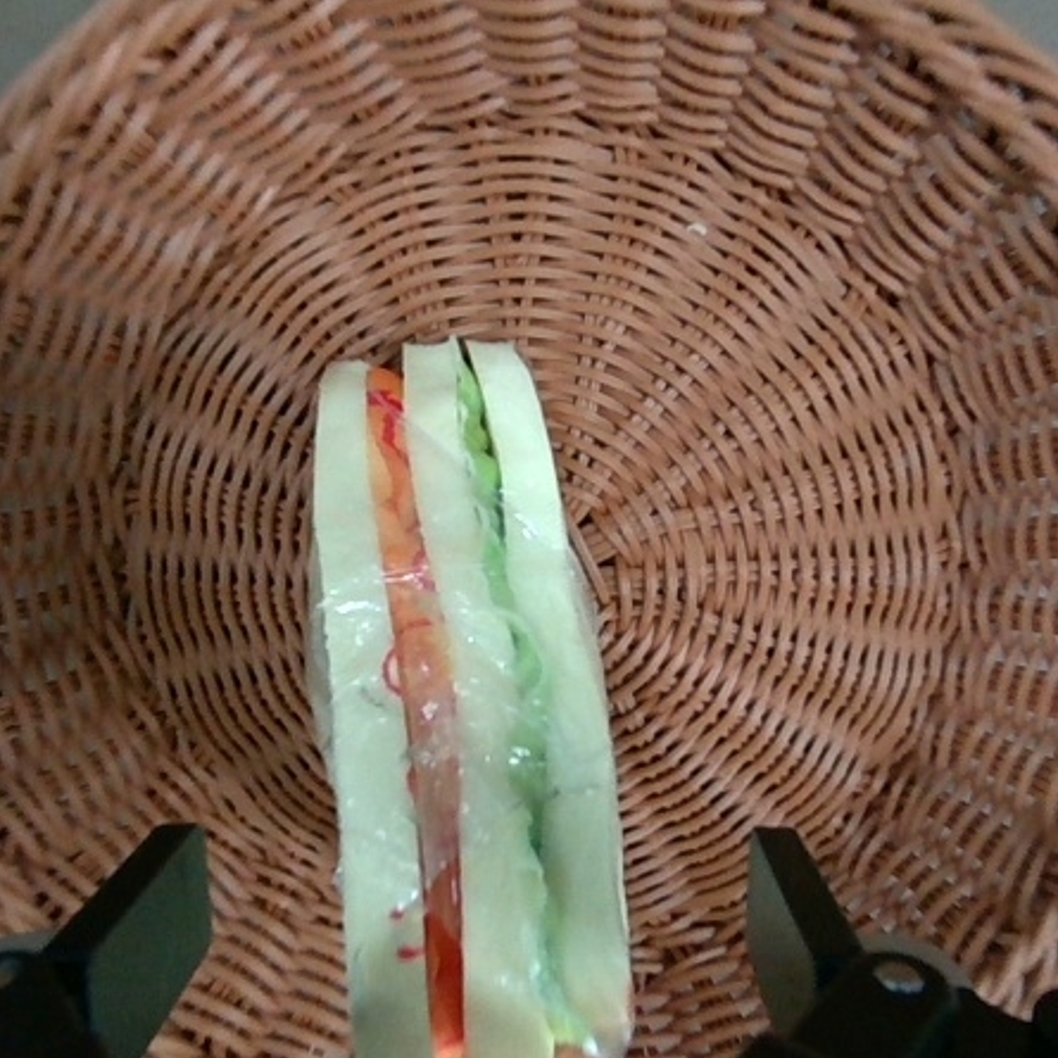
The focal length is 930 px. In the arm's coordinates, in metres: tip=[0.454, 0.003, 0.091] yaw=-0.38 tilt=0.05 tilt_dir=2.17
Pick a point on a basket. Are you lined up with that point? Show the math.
Basket: pixel (828, 272)
Where the gripper would land: (484, 842)
Gap right in the picture ≈ 0.076 m
Gap up in the picture ≈ 0.108 m
Picture right, in the arm's axes = (cos(yaw), sin(yaw)) = (cos(-0.38), sin(-0.38)) = (0.929, -0.371)
Picture up, in the arm's axes = (-sin(yaw), cos(yaw)) = (0.371, 0.929)
Move = gap right × picture right + gap up × picture up = 0.076 × (0.929, -0.371) + 0.108 × (0.371, 0.929) = (0.111, 0.072) m
Goal = tip + move = (0.454, 0.003) + (0.111, 0.072) = (0.565, 0.075) m
Distance to move = √(0.111² + 0.072²) = 0.132 m
Lined up (within 0.02 m)? 0.132 ≥ 0.02, so no
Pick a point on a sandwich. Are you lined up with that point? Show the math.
Sandwich: pixel (455, 655)
Where the gripper would land: (484, 842)
Gap right in the picture ≈ -0.006 m
Gap up in the picture ≈ 0.032 m
Picture right, in the arm's axes = (cos(yaw), sin(yaw)) = (cos(-0.38), sin(-0.38)) = (0.929, -0.371)
Picture up, in the arm's axes = (-sin(yaw), cos(yaw)) = (0.371, 0.929)
Move = gap right × picture right + gap up × picture up = -0.006 × (0.929, -0.371) + 0.032 × (0.371, 0.929) = (0.006, 0.032) m
Goal = tip + move = (0.454, 0.003) + (0.006, 0.032) = (0.460, 0.035) m
Distance to move = √(0.006² + 0.032²) = 0.033 m
Lined up (within 0.02 m)? 0.033 ≥ 0.02, so no
